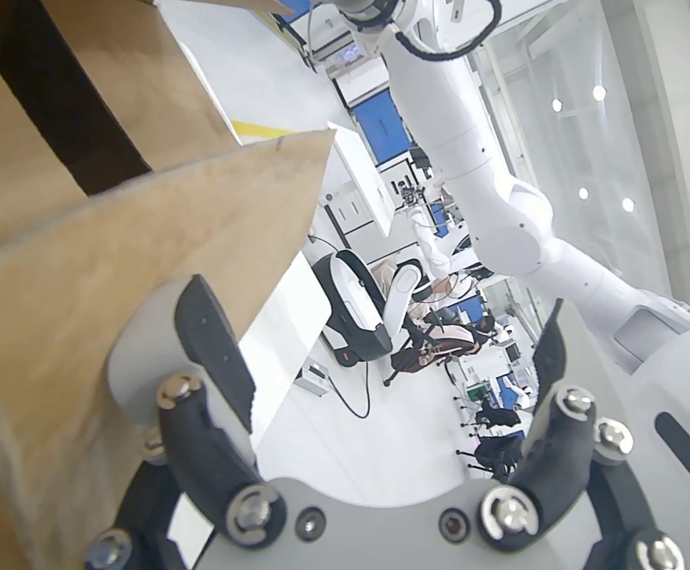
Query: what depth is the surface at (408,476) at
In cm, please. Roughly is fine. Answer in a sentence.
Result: The z-distance from the camera to the surface at (408,476) is 240 centimetres.
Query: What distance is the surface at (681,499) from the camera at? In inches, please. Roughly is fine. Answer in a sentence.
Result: The z-distance from the camera to the surface at (681,499) is 10 inches.
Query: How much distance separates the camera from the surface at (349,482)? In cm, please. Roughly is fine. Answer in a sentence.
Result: The range from the camera to the surface at (349,482) is 175 centimetres.
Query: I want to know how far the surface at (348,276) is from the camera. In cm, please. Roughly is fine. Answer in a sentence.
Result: The range from the camera to the surface at (348,276) is 210 centimetres.
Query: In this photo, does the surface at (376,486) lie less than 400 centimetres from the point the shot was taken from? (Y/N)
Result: Y.
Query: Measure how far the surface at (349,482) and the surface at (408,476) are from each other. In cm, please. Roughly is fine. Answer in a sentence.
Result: distance from the surface at (349,482) to the surface at (408,476) is roughly 85 centimetres
